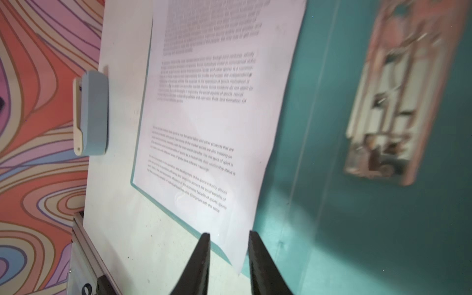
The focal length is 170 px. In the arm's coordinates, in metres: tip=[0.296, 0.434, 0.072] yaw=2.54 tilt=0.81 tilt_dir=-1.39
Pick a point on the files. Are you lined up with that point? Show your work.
Files: at (217, 115)
Spot straight below the gripper: (263, 216)
Error right in the image ≈ -0.047 m
Error up in the image ≈ 0.086 m
Image right, in the arm's axes = (cos(yaw), sin(yaw)) = (cos(2.54), sin(2.54)) = (-0.824, 0.566)
Image up, in the arm's axes = (-sin(yaw), cos(yaw)) = (-0.566, -0.824)
Move = error right × image right + error up × image up = -0.047 × (-0.824, 0.566) + 0.086 × (-0.566, -0.824) = (-0.010, -0.097) m
New position = tip + move = (0.296, 0.434) + (-0.010, -0.097) = (0.286, 0.337) m
Length of the move = √((-0.010)² + (-0.097)²) = 0.098 m
Lined up (within 0.02 m)? 0.098 ≥ 0.02, so no
